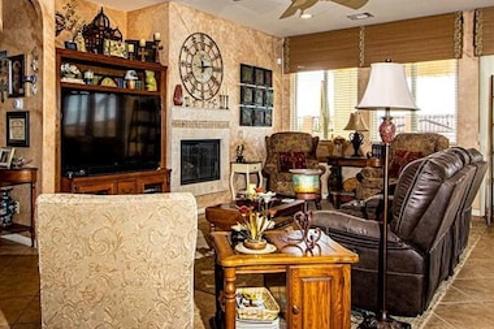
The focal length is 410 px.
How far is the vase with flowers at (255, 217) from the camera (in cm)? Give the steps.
Endpoints: (263, 191), (249, 250)
Actual size: about 31.3 cm
Size in the image = sqrt((263 - 249)^2 + (250 - 191)^2) = 61 px
Distance = focal length * actual size / size in the image = 410 * 31.3 / 61 = 210.4 cm
